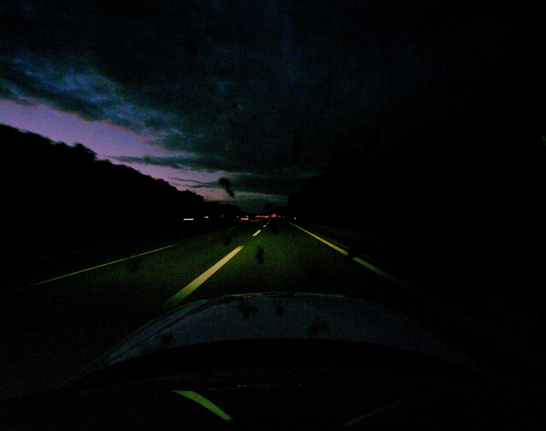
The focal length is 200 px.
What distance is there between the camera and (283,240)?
40.5 ft

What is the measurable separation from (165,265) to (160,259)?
42.6 inches

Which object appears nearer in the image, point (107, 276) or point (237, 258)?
point (107, 276)

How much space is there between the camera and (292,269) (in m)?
5.77

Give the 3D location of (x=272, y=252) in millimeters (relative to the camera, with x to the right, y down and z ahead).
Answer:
(-199, 1589, 8721)

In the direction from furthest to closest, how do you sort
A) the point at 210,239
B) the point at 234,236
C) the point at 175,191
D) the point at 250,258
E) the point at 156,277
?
1. the point at 175,191
2. the point at 234,236
3. the point at 210,239
4. the point at 250,258
5. the point at 156,277

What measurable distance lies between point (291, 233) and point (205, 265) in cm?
1130

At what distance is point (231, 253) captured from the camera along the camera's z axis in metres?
8.51

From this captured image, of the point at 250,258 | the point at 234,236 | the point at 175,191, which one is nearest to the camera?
the point at 250,258

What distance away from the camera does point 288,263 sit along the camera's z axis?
6.44 metres

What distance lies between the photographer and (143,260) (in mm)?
7374

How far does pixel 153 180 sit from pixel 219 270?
72.4 m

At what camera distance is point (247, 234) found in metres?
16.8

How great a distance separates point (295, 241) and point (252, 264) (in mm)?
5651

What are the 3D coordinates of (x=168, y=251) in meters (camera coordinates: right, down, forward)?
(-4.84, 1.66, 9.14)

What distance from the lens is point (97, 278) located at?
17.1ft

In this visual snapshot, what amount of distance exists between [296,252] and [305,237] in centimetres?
615

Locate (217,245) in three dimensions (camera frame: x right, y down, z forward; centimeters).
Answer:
(-312, 163, 1072)

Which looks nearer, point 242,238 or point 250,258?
point 250,258

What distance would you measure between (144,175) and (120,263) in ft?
227

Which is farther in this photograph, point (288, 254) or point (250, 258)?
point (288, 254)

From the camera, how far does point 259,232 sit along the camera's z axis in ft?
62.7

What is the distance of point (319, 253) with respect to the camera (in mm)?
8095
